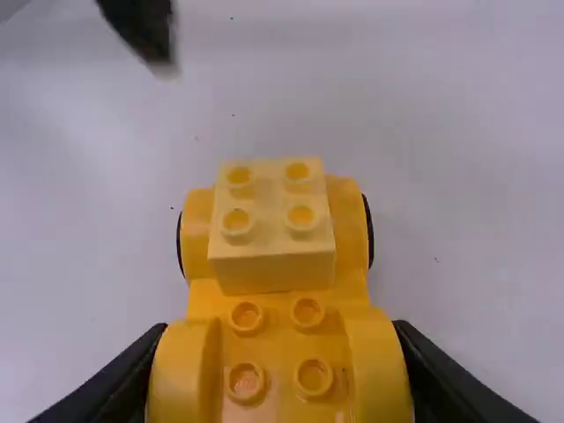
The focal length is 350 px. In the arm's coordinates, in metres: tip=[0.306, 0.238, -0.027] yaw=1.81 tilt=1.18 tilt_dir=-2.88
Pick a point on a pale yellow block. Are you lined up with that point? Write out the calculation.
Pale yellow block: at (271, 225)
Going straight down, the gripper lands at: (285, 342)
Gap right in the image: about -0.001 m
Gap up in the image: about 0.014 m
Image right, in the arm's axes = (cos(yaw), sin(yaw)) = (cos(1.81), sin(1.81)) = (-0.237, 0.972)
Image up, in the arm's axes = (-sin(yaw), cos(yaw)) = (-0.972, -0.237)
Move = gap right * image right + gap up * image up = -0.001 * (-0.237, 0.972) + 0.014 * (-0.972, -0.237) = (-0.013, -0.004) m
Target = tip + move = (0.306, 0.238) + (-0.013, -0.004) = (0.293, 0.234) m
Distance to move = sqrt((-0.013)^2 + (-0.004)^2) = 0.014 m
Lined up (within 0.02 m)? 0.014 < 0.02, so yes
